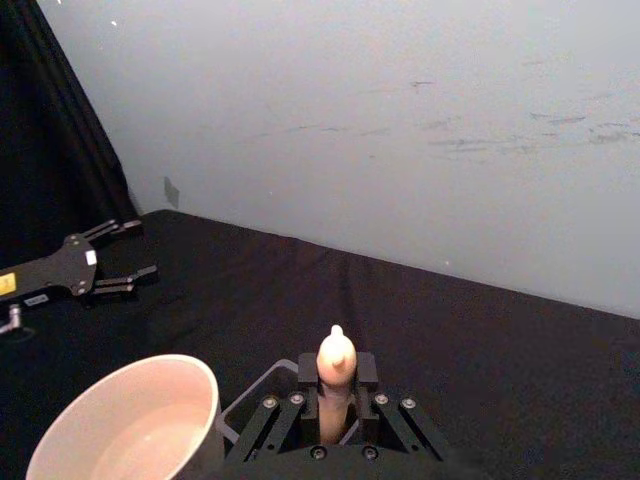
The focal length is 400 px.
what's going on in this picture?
a black gripper is holding a pale, rounded object over a black-covered table, with a light pinkish container nearby, another robot arm off to the left and a scuffed grey wall behind.

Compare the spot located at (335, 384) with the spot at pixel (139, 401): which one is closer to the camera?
The spot located at (335, 384)

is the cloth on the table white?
no, it's black

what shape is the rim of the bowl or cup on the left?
the rim is round, looking like an oval from this angle.

